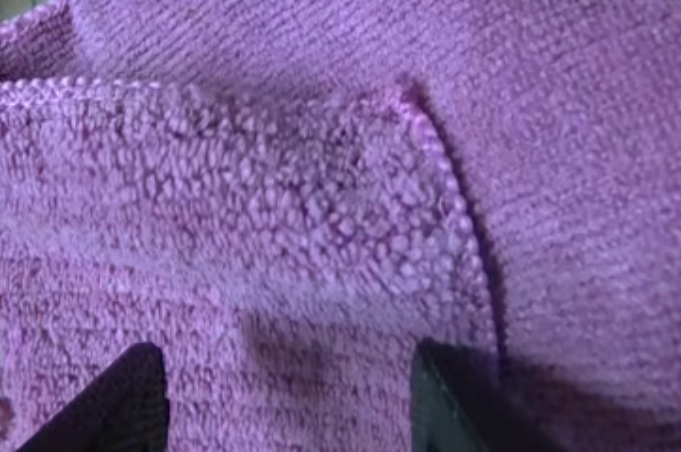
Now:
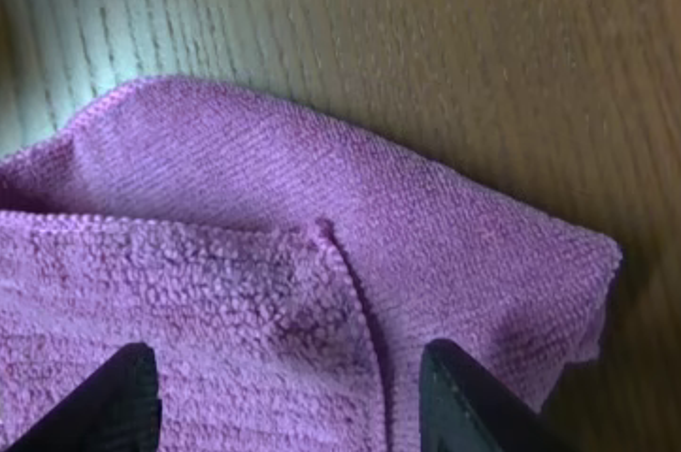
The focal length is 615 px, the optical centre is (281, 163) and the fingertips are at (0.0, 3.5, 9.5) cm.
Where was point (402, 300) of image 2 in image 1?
[544, 181]
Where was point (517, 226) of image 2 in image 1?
out of view
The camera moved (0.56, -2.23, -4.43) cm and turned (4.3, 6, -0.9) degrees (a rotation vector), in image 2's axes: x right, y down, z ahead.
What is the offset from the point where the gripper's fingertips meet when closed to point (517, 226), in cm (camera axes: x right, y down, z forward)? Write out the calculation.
In image 1: out of view, so can't triangulate
Depth: about 13.0 cm
Right of the camera = (x - centre x) * depth / focal length = (517 - 281) * 13.0 / 615 = 5.0 cm
Down from the camera = (y - centre y) * depth / focal length = (226 - 163) * 13.0 / 615 = 1.3 cm
Offset = (right, down, depth) - fingertips = (5.0, 1.3, 13.0) - (0.0, 3.5, 9.5) = (5.0, -2.2, 3.5) cm
Between the fingers? no
